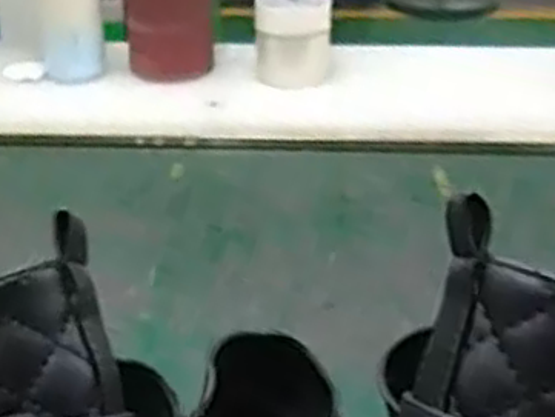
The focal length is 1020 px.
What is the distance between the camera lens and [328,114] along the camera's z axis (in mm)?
1155

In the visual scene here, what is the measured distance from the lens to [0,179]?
41.66 inches

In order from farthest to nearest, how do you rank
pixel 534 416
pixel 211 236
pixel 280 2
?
pixel 280 2 → pixel 211 236 → pixel 534 416

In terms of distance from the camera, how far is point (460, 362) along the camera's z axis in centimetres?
23.5

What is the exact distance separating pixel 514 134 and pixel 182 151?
0.36 metres

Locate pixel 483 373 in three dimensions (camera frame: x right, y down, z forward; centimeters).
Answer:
(4.6, 3.7, 23.2)

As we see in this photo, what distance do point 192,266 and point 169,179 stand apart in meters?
0.19

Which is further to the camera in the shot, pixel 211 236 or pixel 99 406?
pixel 211 236

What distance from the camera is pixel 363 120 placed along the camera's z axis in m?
1.15

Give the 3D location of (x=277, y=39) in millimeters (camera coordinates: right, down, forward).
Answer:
(-1, -192, 1171)

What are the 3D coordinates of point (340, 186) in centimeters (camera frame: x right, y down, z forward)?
(6.4, -2.2, 106.4)

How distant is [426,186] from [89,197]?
0.34 meters

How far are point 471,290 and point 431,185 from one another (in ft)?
2.71

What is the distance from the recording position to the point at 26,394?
9.76 inches

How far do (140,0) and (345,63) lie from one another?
25.2 centimetres

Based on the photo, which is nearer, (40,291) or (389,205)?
(40,291)

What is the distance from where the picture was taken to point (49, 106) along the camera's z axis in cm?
116.5

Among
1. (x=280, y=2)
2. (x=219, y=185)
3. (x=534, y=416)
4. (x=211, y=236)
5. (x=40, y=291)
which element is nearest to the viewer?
(x=534, y=416)

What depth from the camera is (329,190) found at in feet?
3.48

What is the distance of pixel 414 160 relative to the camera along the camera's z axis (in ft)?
3.53

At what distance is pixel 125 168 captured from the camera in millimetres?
1079
